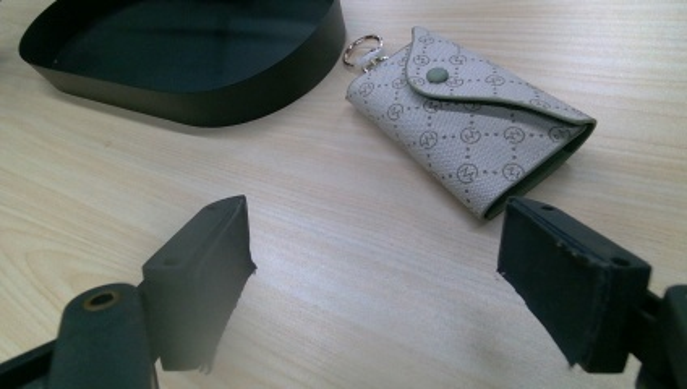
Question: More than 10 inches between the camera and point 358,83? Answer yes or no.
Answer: no

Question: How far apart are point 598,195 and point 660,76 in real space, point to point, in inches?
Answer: about 3.2 inches

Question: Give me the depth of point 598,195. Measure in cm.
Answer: about 15.1 centimeters

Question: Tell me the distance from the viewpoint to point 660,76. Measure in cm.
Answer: about 17.7 centimeters

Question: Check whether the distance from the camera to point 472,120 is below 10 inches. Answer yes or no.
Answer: yes

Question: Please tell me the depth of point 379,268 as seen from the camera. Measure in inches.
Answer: about 6.0 inches

